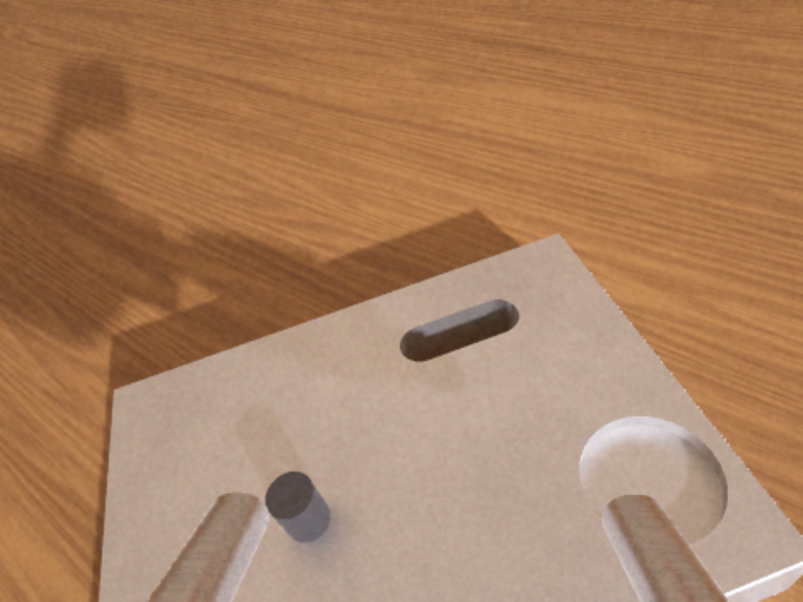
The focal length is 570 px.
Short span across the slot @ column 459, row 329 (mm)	17
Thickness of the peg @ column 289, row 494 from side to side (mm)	14
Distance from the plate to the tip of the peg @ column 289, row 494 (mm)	18
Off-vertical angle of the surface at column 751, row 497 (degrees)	90
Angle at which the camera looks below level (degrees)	47
